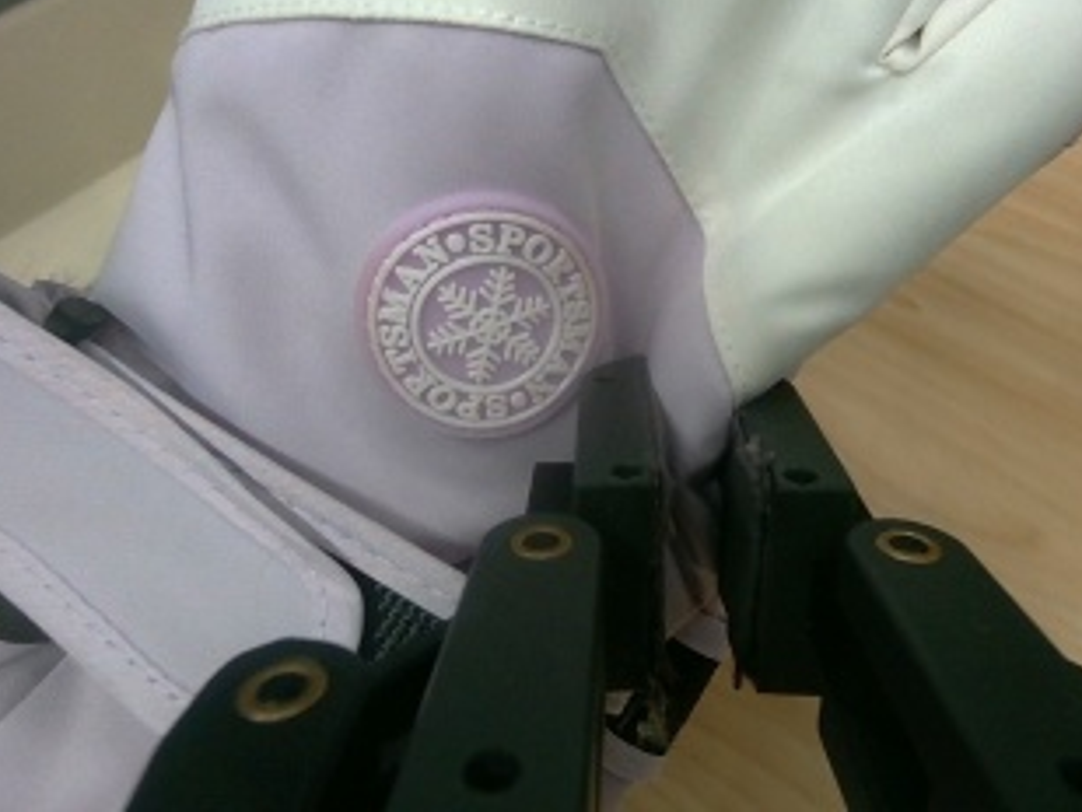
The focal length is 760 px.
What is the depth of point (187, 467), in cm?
9.0
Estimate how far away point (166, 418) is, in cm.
9.2
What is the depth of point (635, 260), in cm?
9.3
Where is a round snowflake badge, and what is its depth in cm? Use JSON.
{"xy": [484, 299], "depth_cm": 8.9}
